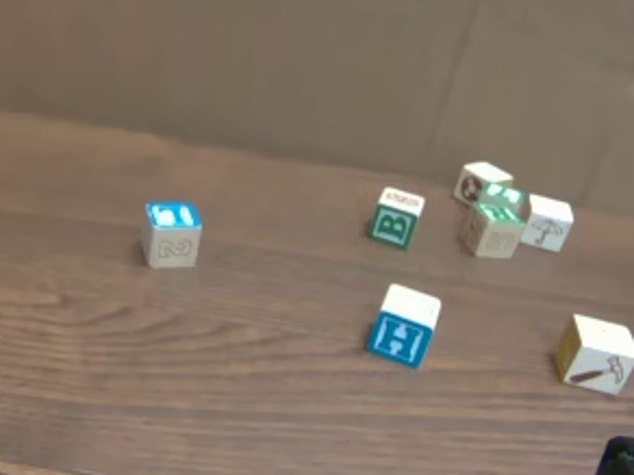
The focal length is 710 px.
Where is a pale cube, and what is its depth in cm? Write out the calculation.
Location: (598, 354)
Edges: (589, 389), (606, 321)
Size in pixels = sqrt((606 - 589)^2 + (389 - 321)^2) = 70 px
Physical size ≈ 4.0 cm
Distance from the camera = focal length * physical size / size in pixels = 710 * 4.0 / 70 = 40.6 cm
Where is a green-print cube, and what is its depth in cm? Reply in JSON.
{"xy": [400, 204], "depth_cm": 50.6}
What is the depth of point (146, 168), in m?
0.56
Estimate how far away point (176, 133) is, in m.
0.63
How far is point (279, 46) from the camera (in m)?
0.58
